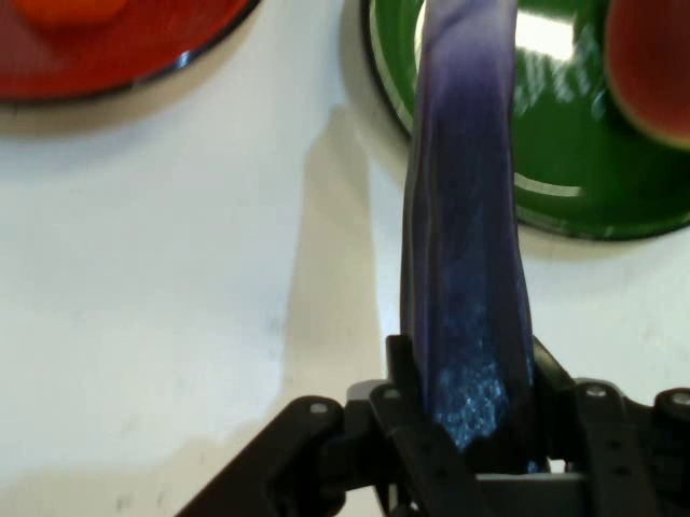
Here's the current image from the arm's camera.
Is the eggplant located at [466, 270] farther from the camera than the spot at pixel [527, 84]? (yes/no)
no
